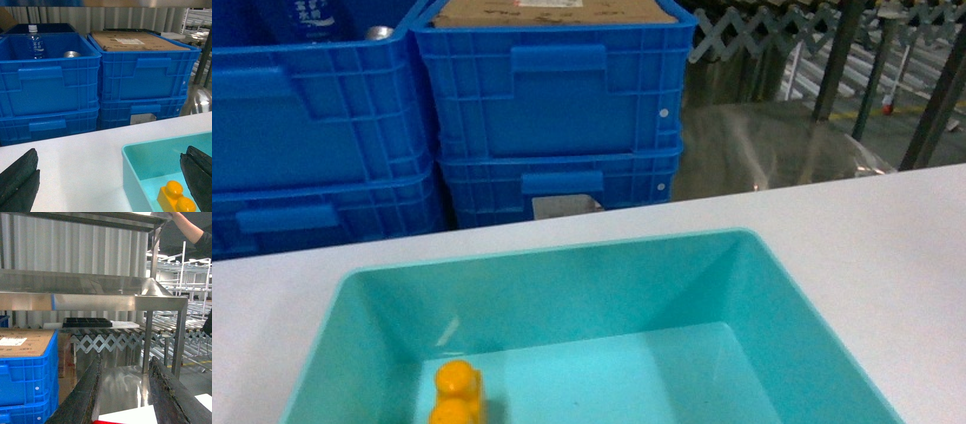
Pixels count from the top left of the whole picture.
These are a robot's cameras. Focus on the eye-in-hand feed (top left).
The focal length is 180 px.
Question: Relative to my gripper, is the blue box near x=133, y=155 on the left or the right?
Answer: right

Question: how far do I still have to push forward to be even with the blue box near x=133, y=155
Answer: approx. 17.1 centimeters

